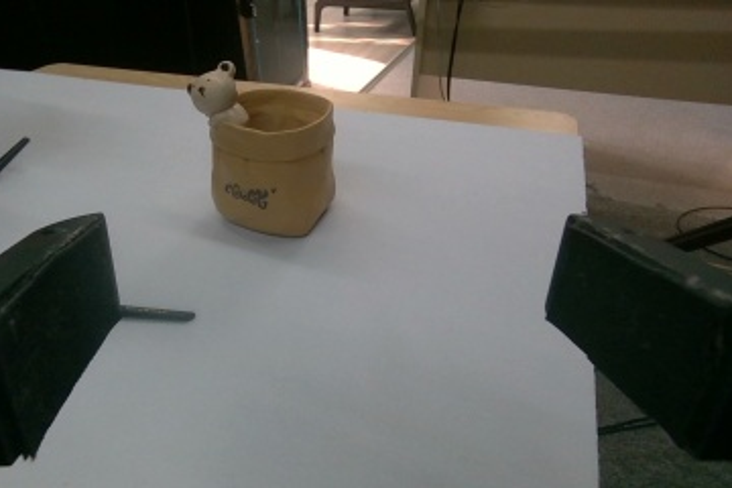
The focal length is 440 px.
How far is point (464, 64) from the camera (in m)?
1.47
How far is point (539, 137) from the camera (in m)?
0.39
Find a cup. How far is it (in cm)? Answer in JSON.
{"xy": [273, 161], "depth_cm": 26.2}
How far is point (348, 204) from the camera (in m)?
0.33
